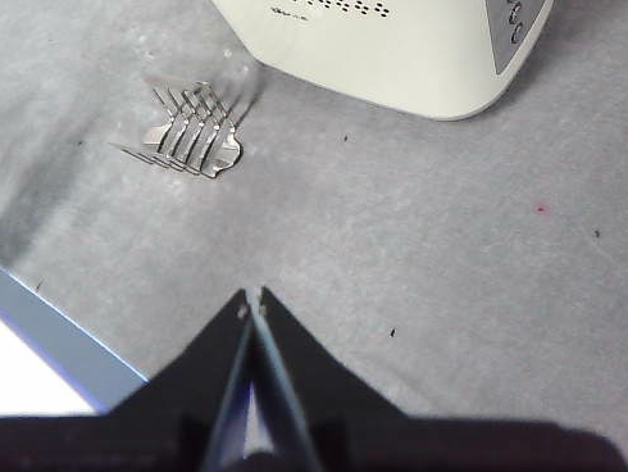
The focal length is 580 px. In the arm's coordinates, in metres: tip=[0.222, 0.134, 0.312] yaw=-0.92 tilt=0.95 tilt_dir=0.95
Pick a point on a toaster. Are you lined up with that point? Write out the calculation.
Toaster: pixel (371, 1)
Going straight down, the gripper lands at: (429, 458)
Offset right in the picture ≈ 0.017 m (measured parallel to the ground, though from here the point appears left of the landing spot)
Offset up in the picture ≈ 0.224 m
Picture right, in the arm's axes = (cos(yaw), sin(yaw)) = (cos(-0.92), sin(-0.92)) = (0.606, -0.796)
Picture up, in the arm's axes = (-sin(yaw), cos(yaw)) = (0.796, 0.606)
Move = offset right × picture right + offset up × picture up = 0.017 × (0.606, -0.796) + 0.224 × (0.796, 0.606) = (0.189, 0.122) m
Goal = tip + move = (0.222, 0.134) + (0.189, 0.122) = (0.411, 0.256) m
Length of the move = √(0.189² + 0.122²) = 0.225 m
Lined up (within 0.02 m)? 0.225 ≥ 0.02, so no
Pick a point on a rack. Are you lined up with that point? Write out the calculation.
Rack: pixel (194, 130)
Going straight down, the gripper lands at: (429, 458)
Offset right in the picture ≈ -0.176 m
Offset up in the picture ≈ 0.286 m
Picture right, in the arm's axes = (cos(yaw), sin(yaw)) = (cos(-0.92), sin(-0.92)) = (0.606, -0.796)
Picture up, in the arm's axes = (-sin(yaw), cos(yaw)) = (0.796, 0.606)
Move = offset right × picture right + offset up × picture up = -0.176 × (0.606, -0.796) + 0.286 × (0.796, 0.606) = (0.121, 0.313) m
Goal = tip + move = (0.222, 0.134) + (0.121, 0.313) = (0.343, 0.447) m
Length of the move = √(0.121² + 0.313²) = 0.336 m
Lined up (within 0.02 m)? 0.336 ≥ 0.02, so no
